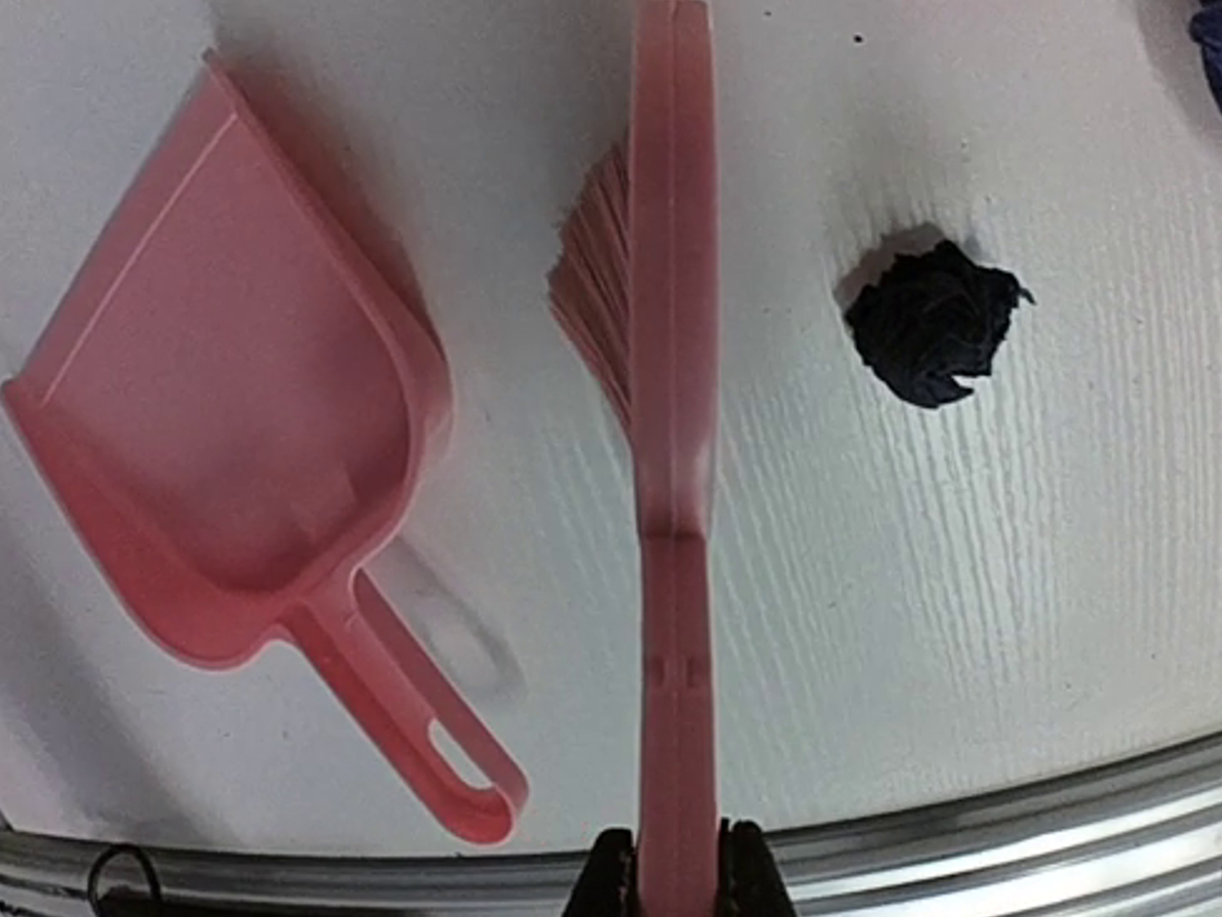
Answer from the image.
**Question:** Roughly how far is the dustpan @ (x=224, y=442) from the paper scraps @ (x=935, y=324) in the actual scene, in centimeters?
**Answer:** About 19.4cm, straight-line.

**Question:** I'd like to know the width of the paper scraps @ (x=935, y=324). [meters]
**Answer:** About 0.035m across.

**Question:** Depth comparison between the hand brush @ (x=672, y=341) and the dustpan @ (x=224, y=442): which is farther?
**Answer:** The dustpan is the farther one.

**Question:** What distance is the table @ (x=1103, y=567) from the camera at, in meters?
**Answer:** 0.210m, roughly.

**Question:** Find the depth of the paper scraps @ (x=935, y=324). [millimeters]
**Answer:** Close to 172mm.

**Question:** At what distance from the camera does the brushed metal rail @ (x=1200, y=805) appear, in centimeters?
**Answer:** About 22.5cm from the camera.

